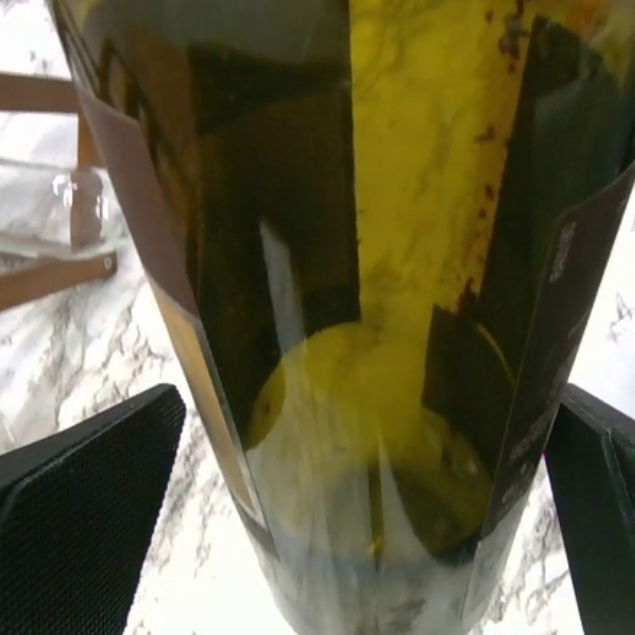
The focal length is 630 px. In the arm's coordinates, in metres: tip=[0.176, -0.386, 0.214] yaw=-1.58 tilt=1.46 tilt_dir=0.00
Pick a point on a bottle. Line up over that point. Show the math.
Bottle: at (372, 122)
Where the gripper would land: (400, 575)
Offset right in the picture ≈ 0.011 m (measured in the arm's xy plane; from this camera angle, the point appears left of the landing spot)
Offset up in the picture ≈ -0.021 m (measured in the arm's xy plane; from this camera angle, the point appears above the landing spot)
Picture right, in the arm's axes = (cos(yaw), sin(yaw)) = (cos(-1.58), sin(-1.58)) = (-0.009, -1.000)
Picture up, in the arm's axes = (-sin(yaw), cos(yaw)) = (1.000, -0.009)
Move = offset right × picture right + offset up × picture up = 0.011 × (-0.009, -1.000) + (-0.021) × (1.000, -0.009) = (-0.021, -0.011) m
Target = tip + move = (0.176, -0.386) + (-0.021, -0.011) = (0.155, -0.397) m
Distance to move = √((-0.021)² + (-0.011)²) = 0.024 m
Lined up to begin with (within 0.02 m)? 0.024 ≥ 0.02, so no
